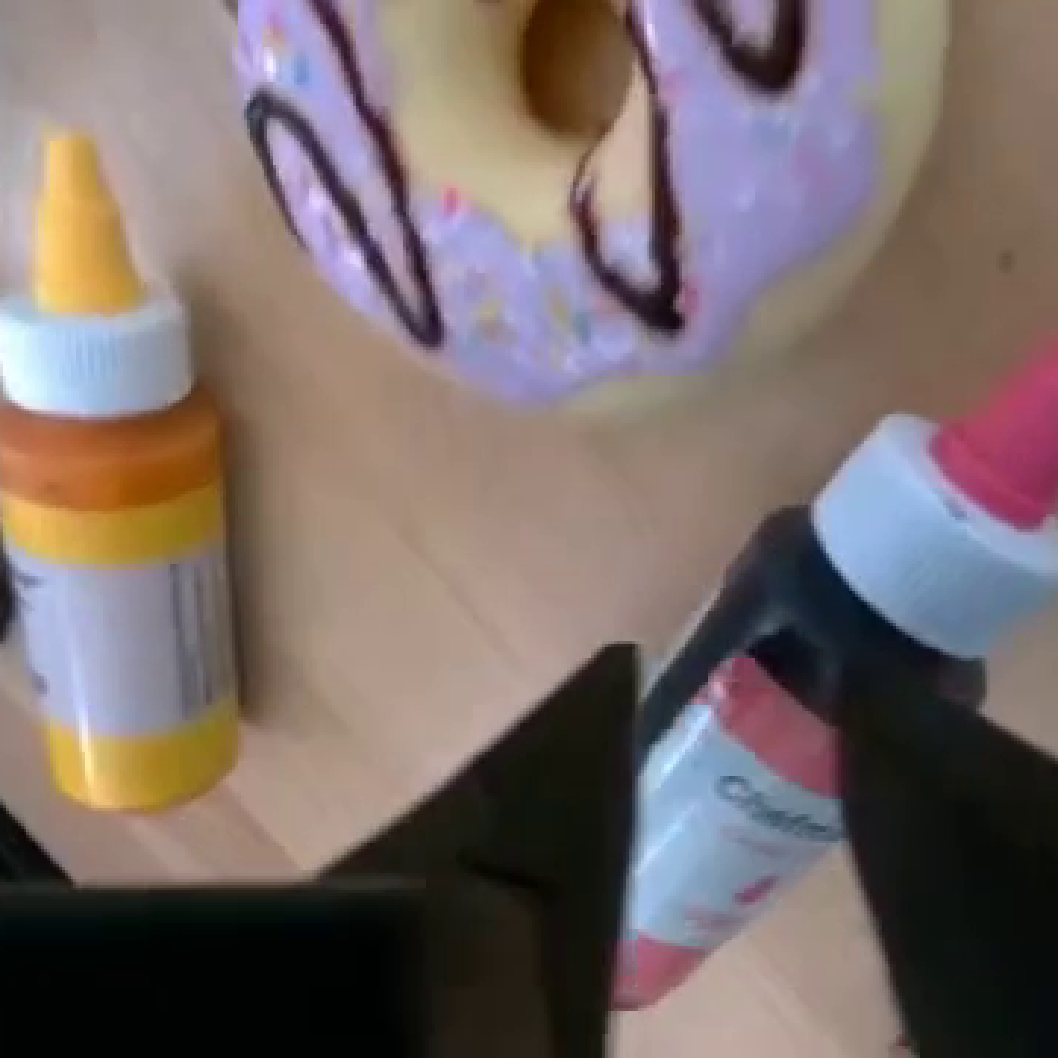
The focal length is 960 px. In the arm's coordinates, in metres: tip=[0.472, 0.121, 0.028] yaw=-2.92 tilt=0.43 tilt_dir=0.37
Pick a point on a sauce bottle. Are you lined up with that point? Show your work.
Sauce bottle: at (104, 424)
Where the gripper would land: (747, 687)
Gap right in the image ≈ -0.110 m
Gap up in the image ≈ 0.016 m
Image right, in the arm's axes = (cos(yaw), sin(yaw)) = (cos(-2.92), sin(-2.92)) = (-0.976, -0.220)
Image up, in the arm's axes = (-sin(yaw), cos(yaw)) = (0.220, -0.976)
Move = gap right * image right + gap up * image up = -0.110 * (-0.976, -0.220) + 0.016 * (0.220, -0.976) = (0.111, 0.009) m
Target = tip + move = (0.472, 0.121) + (0.111, 0.009) = (0.583, 0.130) m
Distance to move = sqrt(0.111^2 + 0.009^2) = 0.111 m
Lined up (within 0.02 m)? 0.111 >= 0.02, so no
